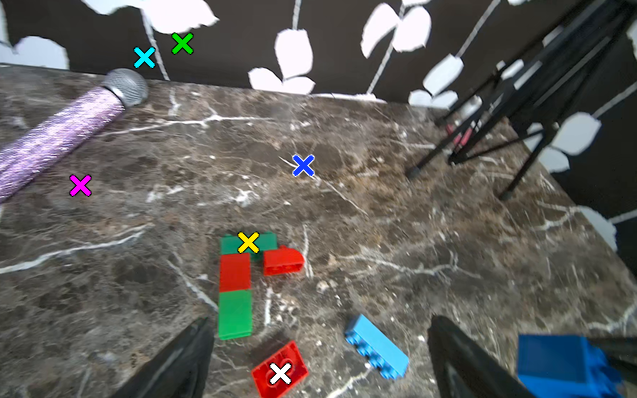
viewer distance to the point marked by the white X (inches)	9.5
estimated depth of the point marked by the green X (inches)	16.6
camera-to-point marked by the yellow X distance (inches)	11.3
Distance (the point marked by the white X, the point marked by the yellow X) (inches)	5.1
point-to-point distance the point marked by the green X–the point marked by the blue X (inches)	11.8
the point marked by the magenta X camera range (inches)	12.0
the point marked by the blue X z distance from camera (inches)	16.2
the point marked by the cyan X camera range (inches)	16.8
